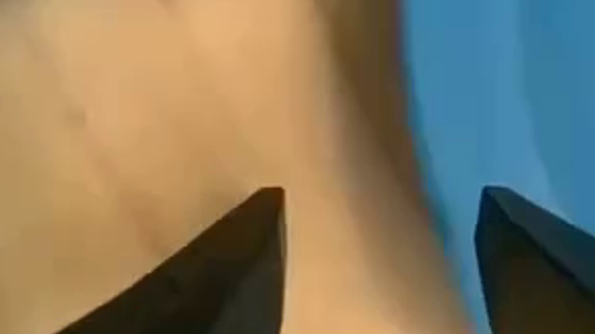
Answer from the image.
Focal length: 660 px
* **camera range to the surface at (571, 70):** 5.7 in.
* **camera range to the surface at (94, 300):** 4.3 in.
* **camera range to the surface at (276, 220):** 3.5 in.
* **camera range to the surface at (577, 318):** 2.8 in.
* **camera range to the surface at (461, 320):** 5.6 in.
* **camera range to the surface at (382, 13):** 5.0 in.
